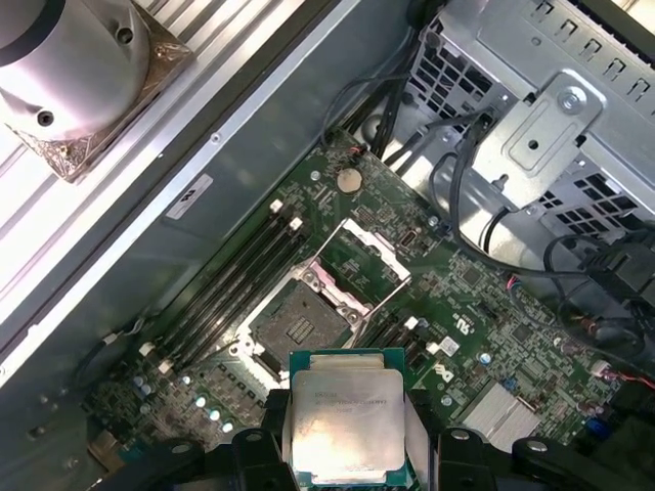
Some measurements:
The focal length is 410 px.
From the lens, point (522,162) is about 24 centimetres away.
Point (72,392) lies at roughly 28 centimetres from the camera.
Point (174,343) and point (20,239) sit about 18 centimetres from each other.
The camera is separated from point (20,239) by 36 centimetres.
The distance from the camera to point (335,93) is 28 centimetres.
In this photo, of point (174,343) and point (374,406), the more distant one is point (174,343).
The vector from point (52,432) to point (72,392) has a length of 4 centimetres.
